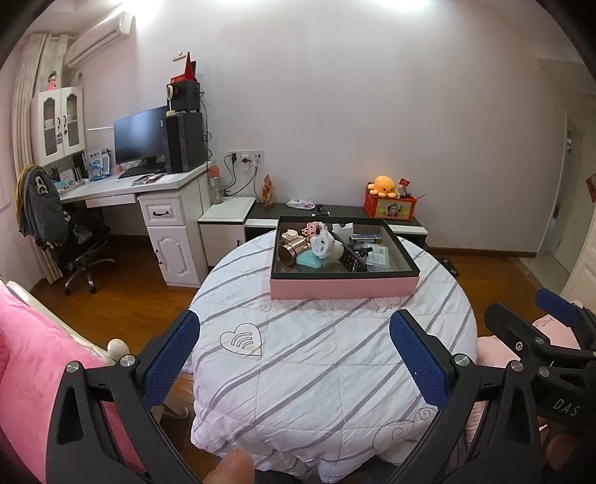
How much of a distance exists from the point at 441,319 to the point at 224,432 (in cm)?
40.7

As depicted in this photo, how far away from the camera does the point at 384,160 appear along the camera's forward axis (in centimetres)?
147.0

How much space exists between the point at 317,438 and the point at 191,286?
1437mm

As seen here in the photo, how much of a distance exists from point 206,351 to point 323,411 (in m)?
0.19

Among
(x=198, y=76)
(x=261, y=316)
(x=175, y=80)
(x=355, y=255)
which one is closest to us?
(x=261, y=316)

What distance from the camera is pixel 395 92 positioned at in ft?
3.95

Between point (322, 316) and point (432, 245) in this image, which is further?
point (432, 245)

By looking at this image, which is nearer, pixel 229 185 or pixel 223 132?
pixel 223 132

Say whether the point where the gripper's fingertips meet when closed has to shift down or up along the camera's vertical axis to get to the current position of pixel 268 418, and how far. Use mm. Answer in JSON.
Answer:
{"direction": "down", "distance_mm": 179}

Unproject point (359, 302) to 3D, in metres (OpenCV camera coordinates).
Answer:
(0.123, 0.106, 0.403)

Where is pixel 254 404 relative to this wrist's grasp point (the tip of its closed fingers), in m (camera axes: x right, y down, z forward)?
(-0.049, 0.169, 0.108)

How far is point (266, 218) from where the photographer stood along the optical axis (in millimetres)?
1434

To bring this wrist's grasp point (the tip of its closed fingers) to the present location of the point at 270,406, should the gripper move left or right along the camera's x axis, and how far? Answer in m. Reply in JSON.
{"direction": "left", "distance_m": 0.028}

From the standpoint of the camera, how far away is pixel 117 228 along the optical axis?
6.070ft

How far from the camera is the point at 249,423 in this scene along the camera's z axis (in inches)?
8.76

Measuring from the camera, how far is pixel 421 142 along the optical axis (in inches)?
53.87

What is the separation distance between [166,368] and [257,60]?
1674 mm

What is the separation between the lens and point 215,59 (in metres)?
1.12

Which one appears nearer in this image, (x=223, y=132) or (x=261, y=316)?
(x=261, y=316)

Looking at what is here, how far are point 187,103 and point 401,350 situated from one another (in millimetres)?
1509

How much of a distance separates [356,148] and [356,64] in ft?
2.04

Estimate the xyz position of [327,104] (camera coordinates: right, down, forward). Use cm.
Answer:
(23.0, -93.2, 129.8)

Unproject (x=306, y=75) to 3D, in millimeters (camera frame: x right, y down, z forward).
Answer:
(86, -1111, 1196)

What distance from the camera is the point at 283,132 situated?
4.632 feet

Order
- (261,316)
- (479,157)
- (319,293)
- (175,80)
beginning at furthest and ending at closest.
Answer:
1. (479,157)
2. (175,80)
3. (319,293)
4. (261,316)

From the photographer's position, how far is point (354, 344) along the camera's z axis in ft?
1.05

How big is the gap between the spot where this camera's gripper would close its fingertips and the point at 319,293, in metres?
0.28
